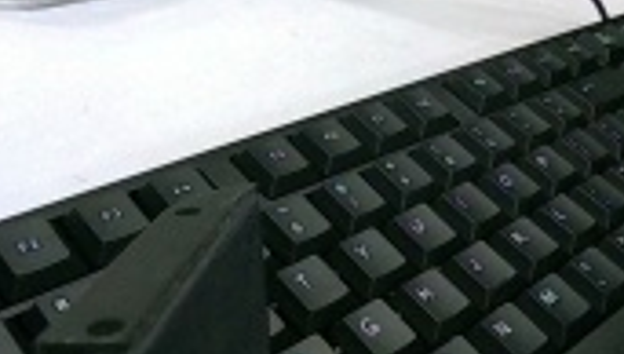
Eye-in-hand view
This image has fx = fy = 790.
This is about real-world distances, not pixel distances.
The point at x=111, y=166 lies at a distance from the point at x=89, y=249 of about two inches.
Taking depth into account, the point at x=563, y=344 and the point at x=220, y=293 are five inches apart.
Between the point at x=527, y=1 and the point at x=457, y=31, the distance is two inches.
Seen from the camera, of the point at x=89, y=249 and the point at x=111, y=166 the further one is the point at x=111, y=166.
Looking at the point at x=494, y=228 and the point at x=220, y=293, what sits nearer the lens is the point at x=220, y=293.
